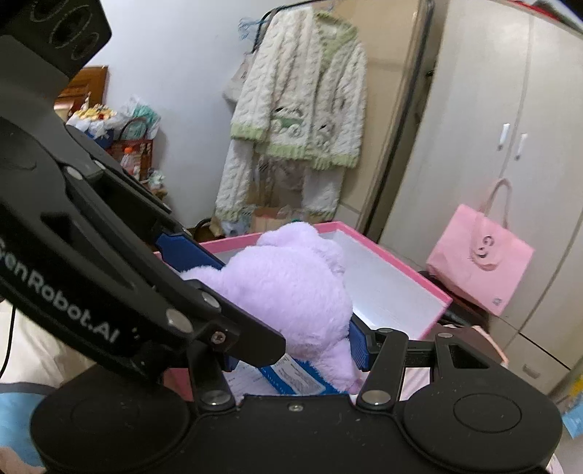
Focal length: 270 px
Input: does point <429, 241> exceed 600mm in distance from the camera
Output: Yep
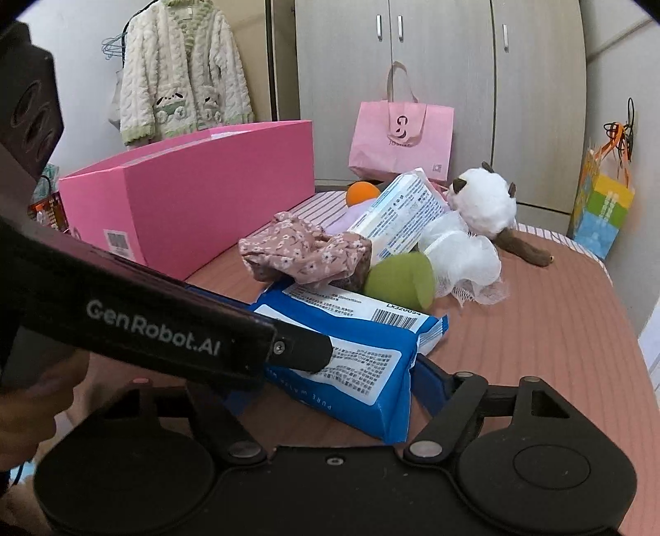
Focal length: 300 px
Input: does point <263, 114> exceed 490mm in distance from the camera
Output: Yep
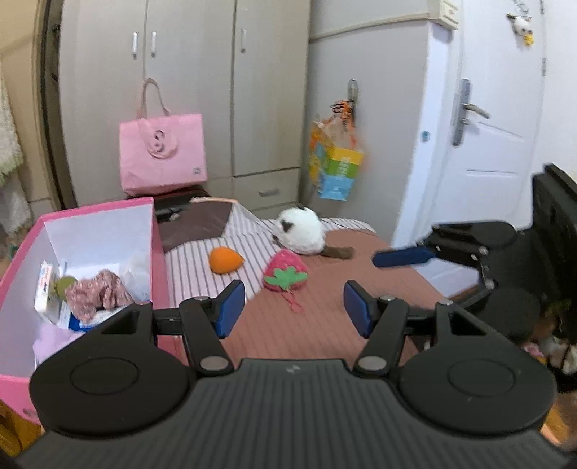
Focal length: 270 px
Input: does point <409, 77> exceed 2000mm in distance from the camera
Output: Nope
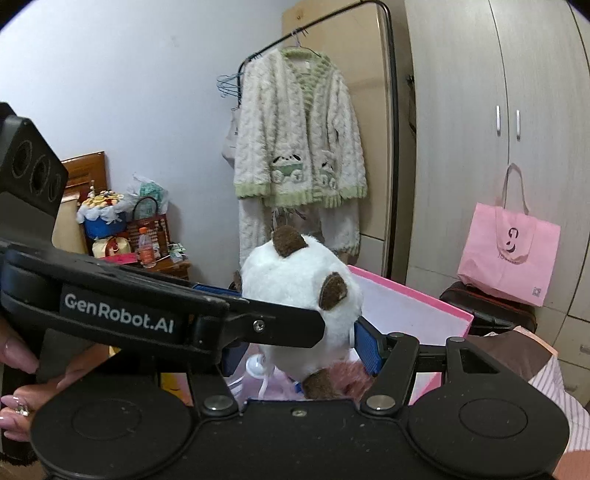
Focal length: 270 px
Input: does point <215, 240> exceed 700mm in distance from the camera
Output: Yep
